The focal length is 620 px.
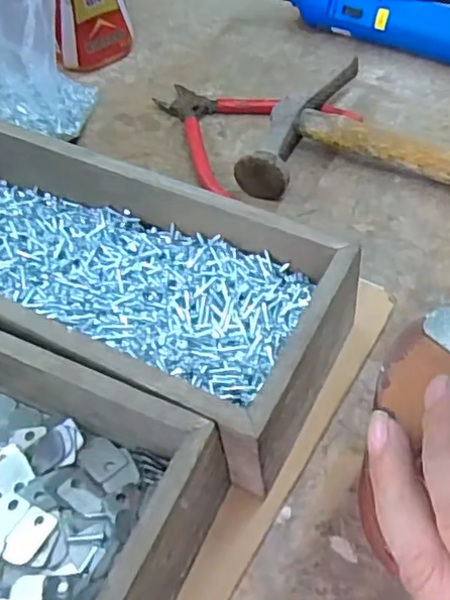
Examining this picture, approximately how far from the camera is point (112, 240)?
32.9 cm

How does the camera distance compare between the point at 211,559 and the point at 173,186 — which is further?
the point at 173,186

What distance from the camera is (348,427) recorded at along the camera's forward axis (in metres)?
0.300

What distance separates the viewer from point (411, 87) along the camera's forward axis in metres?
0.451

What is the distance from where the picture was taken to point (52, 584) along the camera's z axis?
0.808 feet

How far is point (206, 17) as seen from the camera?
0.533 meters

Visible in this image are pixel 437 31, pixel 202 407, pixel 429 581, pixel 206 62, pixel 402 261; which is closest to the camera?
pixel 429 581

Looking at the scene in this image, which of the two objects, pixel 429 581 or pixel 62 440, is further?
pixel 62 440

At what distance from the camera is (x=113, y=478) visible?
0.267 m

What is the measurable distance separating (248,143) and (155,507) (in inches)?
11.10

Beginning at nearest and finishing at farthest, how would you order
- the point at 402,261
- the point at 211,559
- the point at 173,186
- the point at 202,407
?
the point at 202,407 < the point at 211,559 < the point at 173,186 < the point at 402,261

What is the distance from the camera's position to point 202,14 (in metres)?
0.537

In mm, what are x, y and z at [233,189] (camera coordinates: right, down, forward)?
(6, -73, 401)

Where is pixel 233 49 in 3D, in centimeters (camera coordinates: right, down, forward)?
(0.7, -20.9, 49.9)

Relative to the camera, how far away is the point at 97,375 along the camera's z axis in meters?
0.244

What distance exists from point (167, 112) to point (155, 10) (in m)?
0.151

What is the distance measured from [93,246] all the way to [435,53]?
1.015ft

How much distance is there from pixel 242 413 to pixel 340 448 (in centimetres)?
8.8

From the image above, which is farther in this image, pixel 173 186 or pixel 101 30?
pixel 101 30

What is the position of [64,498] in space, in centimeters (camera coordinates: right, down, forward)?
(-6.5, 8.0, 26.6)

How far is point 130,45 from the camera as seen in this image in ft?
1.645

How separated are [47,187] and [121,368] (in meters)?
0.159

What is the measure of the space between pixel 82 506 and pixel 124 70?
1.170 ft
